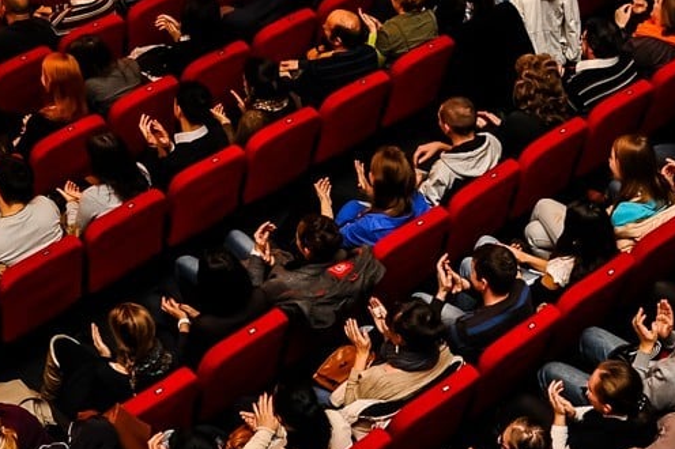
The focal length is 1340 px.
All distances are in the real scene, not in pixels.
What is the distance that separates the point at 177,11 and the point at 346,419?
117 inches

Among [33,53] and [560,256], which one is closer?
[560,256]

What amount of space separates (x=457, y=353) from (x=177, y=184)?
131cm

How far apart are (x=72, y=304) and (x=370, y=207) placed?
1.22m

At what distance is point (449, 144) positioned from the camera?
5.54 meters

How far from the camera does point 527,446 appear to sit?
12.8ft

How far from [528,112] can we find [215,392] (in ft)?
6.18

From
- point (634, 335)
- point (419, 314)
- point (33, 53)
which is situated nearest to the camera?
point (419, 314)

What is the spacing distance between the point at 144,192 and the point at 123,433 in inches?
47.7

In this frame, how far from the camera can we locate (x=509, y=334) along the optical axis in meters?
4.47

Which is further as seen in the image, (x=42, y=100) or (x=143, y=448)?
(x=42, y=100)

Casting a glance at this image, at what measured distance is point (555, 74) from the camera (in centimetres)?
560

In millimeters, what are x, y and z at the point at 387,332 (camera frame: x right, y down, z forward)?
(174, 378, 4664)

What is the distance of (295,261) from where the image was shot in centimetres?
489

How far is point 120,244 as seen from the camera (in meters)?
5.21

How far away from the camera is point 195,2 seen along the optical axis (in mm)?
6099

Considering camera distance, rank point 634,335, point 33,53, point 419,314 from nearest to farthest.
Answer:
1. point 419,314
2. point 634,335
3. point 33,53

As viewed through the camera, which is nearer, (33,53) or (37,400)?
(37,400)

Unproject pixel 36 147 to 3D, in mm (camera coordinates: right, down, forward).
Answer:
(-1205, -307, 5483)

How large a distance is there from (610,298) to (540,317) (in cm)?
44

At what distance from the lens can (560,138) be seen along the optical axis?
535cm

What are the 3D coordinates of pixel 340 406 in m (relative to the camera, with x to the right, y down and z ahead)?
(0.01, 0.61, 4.51)

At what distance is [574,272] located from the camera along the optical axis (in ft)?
15.9
